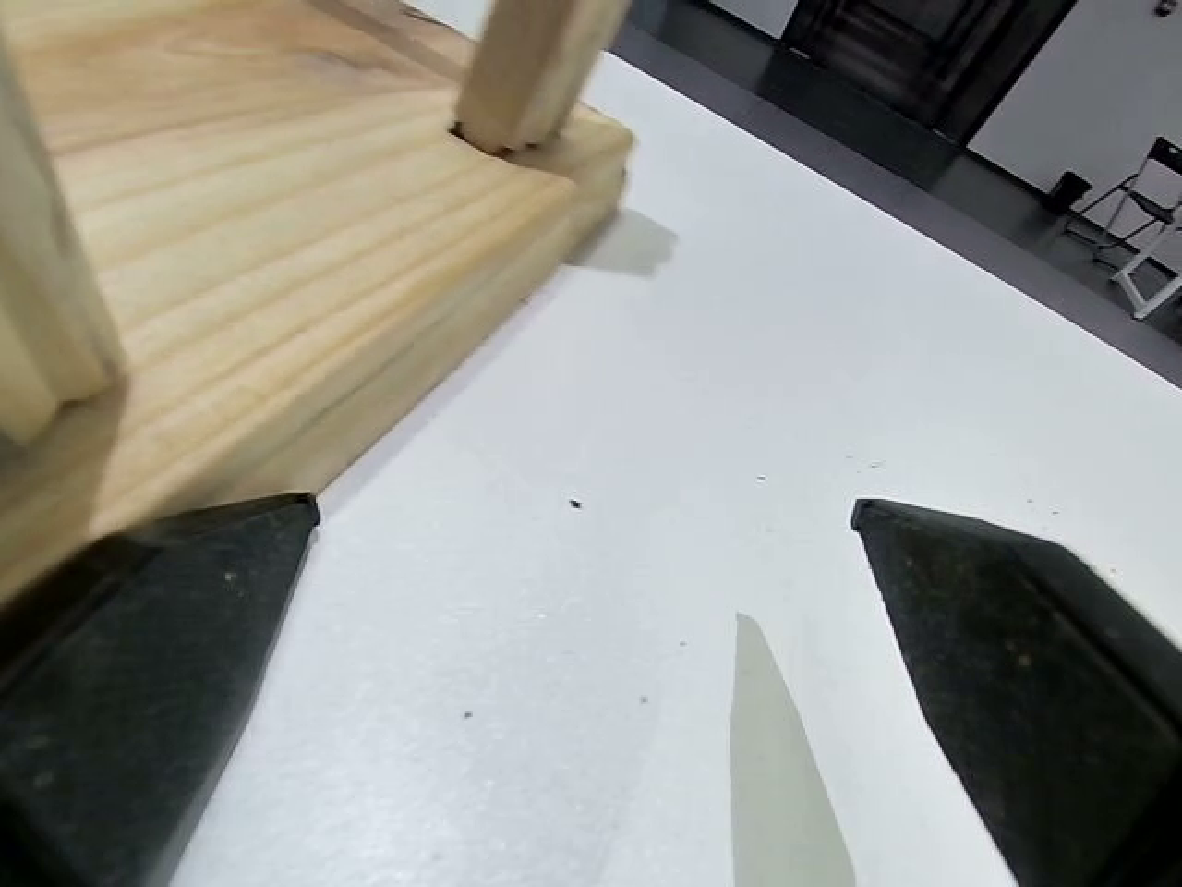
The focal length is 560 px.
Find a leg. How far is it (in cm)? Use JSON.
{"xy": [527, 65], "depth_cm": 14.3}
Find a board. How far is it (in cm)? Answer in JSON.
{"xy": [242, 239], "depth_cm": 10.2}
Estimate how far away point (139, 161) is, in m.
0.106
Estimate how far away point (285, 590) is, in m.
0.086
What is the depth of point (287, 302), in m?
0.097
